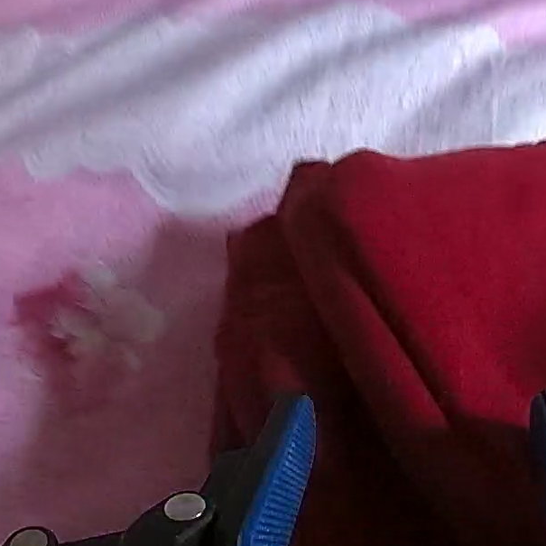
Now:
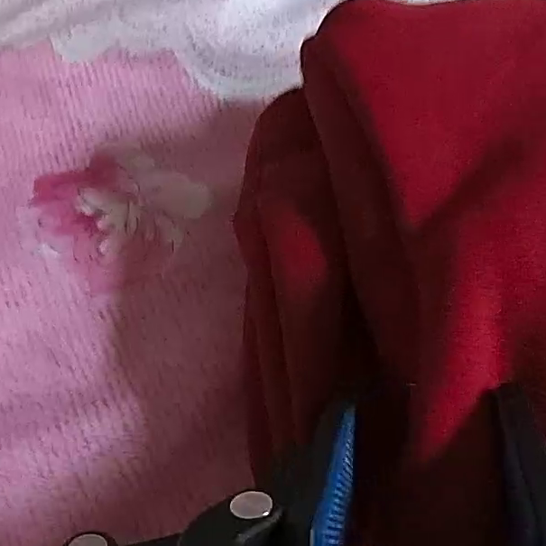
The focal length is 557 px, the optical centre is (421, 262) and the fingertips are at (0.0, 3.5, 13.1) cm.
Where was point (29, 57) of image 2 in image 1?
[2, 171]
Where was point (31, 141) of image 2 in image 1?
[8, 255]
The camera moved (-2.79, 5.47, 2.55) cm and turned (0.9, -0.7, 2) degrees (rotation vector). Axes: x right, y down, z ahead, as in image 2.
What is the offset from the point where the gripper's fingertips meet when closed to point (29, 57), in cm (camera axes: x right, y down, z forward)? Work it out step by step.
Same point in image 1: (2, 171)
Lens distortion: too large to triangulate
Depth by eye: about 17.9 cm
Right of the camera: about -16.5 cm
Down from the camera: about -8.6 cm
From the fingertips = (right, down, depth) - fingertips = (-16.5, -8.6, 17.9) - (0.0, 3.5, 13.1) = (-16.5, -12.1, 4.8) cm
Is that point where the fingertips would close? no
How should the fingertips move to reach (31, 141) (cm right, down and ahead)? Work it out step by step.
Same point in image 1: (8, 255)
Lens distortion: too large to triangulate
Depth by eye: about 17.3 cm
Right of the camera: about -15.1 cm
Down from the camera: about -4.7 cm
From the fingertips = (right, down, depth) - fingertips = (-15.1, -4.7, 17.3) - (0.0, 3.5, 13.1) = (-15.1, -8.2, 4.2) cm
Is that point where the fingertips would close? no
